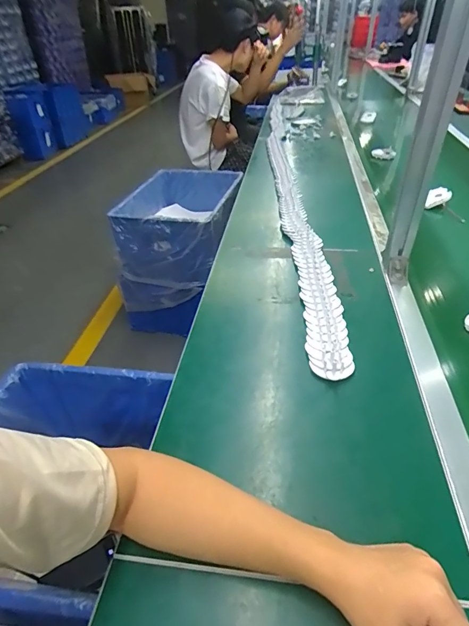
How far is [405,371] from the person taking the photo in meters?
0.565

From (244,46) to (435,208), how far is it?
1.343 m

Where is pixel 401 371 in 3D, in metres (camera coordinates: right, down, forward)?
(0.247, 0.086, 0.567)

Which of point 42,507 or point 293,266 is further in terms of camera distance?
point 293,266

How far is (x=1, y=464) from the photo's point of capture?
9.36 inches

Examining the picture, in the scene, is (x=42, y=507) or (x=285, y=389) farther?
(x=285, y=389)

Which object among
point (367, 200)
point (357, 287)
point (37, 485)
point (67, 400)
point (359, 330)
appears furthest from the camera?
point (367, 200)

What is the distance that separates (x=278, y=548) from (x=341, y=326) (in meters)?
0.377

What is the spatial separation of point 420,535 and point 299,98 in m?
2.314

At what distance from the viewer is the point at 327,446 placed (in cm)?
48.2

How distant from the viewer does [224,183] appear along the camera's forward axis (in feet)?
5.874

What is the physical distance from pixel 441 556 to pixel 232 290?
0.529 meters

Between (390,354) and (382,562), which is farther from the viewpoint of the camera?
(390,354)

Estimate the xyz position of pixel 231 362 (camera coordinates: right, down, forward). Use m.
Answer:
(-0.005, 0.078, 0.604)

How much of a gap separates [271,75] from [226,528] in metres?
2.589

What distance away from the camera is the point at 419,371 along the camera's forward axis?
572mm

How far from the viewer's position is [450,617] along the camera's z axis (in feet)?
0.937

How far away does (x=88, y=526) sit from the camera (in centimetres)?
30.5

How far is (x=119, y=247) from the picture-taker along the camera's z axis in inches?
58.97

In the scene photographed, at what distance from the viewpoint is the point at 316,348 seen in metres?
0.600

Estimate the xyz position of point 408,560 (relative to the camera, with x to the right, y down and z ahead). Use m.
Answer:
(0.146, 0.208, 0.322)

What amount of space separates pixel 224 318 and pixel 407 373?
1.037 ft

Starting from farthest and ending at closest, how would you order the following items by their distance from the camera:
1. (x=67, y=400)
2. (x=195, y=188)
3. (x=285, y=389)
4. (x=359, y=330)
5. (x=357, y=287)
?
(x=195, y=188) → (x=67, y=400) → (x=357, y=287) → (x=359, y=330) → (x=285, y=389)
